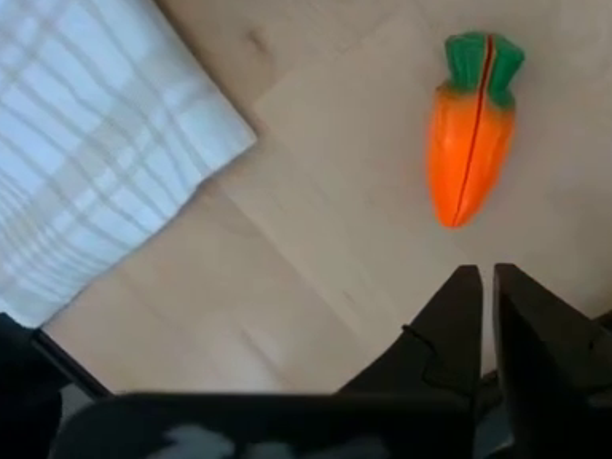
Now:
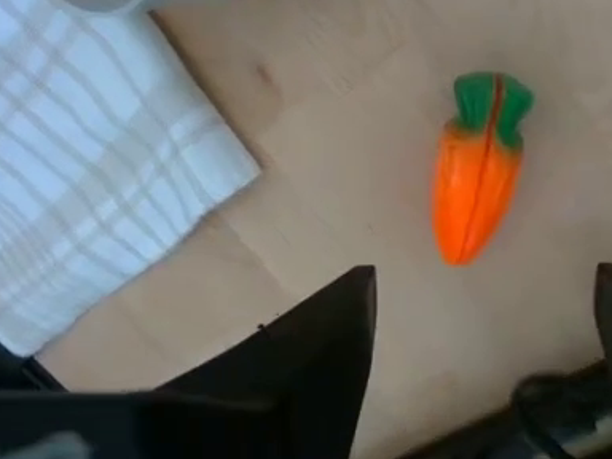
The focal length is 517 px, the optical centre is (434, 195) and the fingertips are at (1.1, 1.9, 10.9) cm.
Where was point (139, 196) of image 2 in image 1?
[136, 167]
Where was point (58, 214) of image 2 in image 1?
[56, 186]
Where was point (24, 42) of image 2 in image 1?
[15, 12]
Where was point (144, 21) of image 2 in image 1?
out of view
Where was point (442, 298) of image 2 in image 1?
[439, 263]
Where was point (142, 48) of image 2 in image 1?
[132, 13]
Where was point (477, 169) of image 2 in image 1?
[470, 131]
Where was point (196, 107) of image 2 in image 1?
[190, 75]
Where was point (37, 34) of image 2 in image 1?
[27, 3]
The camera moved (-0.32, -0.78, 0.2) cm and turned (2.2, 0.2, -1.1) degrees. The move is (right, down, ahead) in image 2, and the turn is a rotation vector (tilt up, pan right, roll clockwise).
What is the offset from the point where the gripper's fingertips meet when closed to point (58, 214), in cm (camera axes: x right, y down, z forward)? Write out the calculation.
Match in image 1: (56, 186)
Lens distortion: small
Corrected for the turn = (56, 186) rotated by (-2.2, -0.2, 1.1) degrees = (53, 199)
Disparity in y = 199 - 214 = -15 px
Pixels from centre = 199 - 195 = 4 px
Depth = (focal length · move down - pixels from centre · move ahead) / disparity = (517 · (-0.78) - 4 · 0.2) / (-15) = (-403.26 - 0.8) / (-15) = -404.06 / (-15) = 26.9 cm
Right of the camera ≈ -19.8 cm
Down from the camera ≈ 1.0 cm
From the fingertips = (right, down, depth) - fingertips = (-19.8, 1.0, 26.9) - (1.1, 1.9, 10.9) = (-20.9, -0.9, 16.0) cm
Would the fingertips close on that exact spot? no
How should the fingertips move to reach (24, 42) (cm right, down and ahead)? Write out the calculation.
Match in image 1: (15, 12)
Lens distortion: small
Corrected for the turn = (15, 12) rotated by (-2.2, -0.2, 1.1) degrees = (21, 26)
Disparity in y = 26 - 42 = -16 px
Pixels from centre = 26 - 195 = -169 px
Depth = (focal length · move down - pixels from centre · move ahead) / disparity = (517 · (-0.78) - (-169) · 0.2) / (-16) = (-403.26 - (-33.8)) / (-16) = -369.46 / (-16) = 23.1 cm
Right of the camera ≈ -18.6 cm
Down from the camera ≈ -6.9 cm
From the fingertips = (right, down, depth) - fingertips = (-18.6, -6.9, 23.1) - (1.1, 1.9, 10.9) = (-19.7, -8.8, 12.2) cm
Would the fingertips close on that exact spot? no
